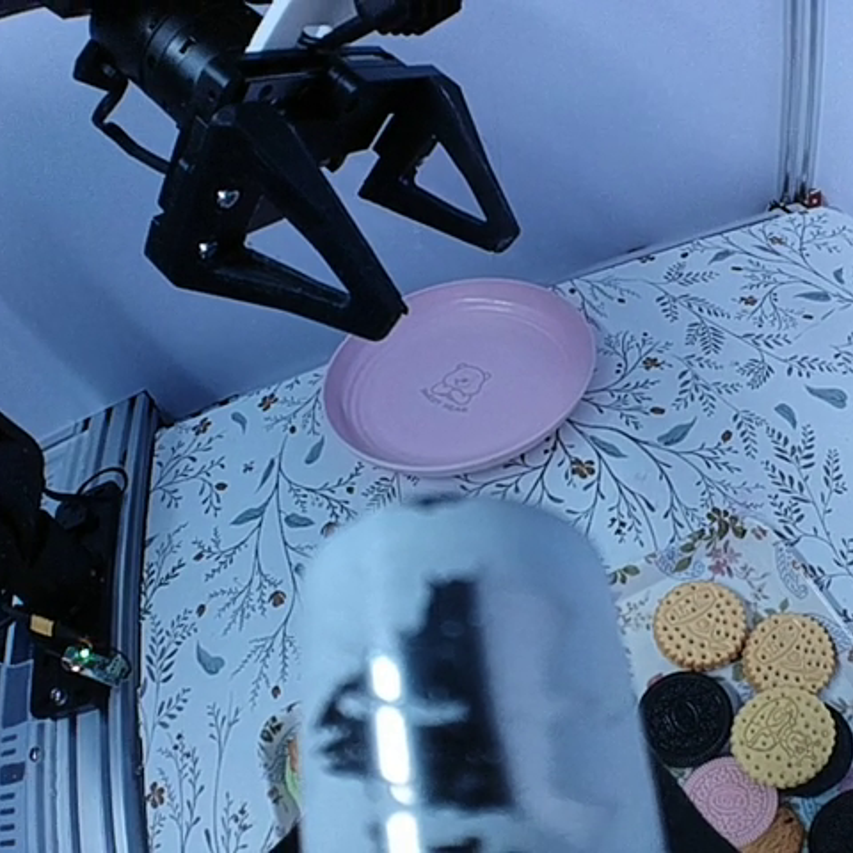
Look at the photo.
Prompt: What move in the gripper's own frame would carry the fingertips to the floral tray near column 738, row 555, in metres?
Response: right by 0.136 metres, down by 0.110 metres, forward by 0.186 metres

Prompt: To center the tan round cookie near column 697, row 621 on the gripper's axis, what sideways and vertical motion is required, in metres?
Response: right by 0.103 metres, down by 0.120 metres

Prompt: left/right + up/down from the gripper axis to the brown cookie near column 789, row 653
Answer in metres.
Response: right by 0.145 metres, down by 0.121 metres

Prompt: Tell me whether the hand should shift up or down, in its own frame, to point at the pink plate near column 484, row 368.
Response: down

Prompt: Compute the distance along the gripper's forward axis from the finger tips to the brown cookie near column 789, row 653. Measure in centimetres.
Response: roughly 12.0 centimetres

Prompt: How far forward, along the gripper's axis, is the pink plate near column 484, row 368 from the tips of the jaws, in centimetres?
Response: roughly 35.9 centimetres

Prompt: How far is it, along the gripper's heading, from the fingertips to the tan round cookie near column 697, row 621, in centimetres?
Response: roughly 14.7 centimetres

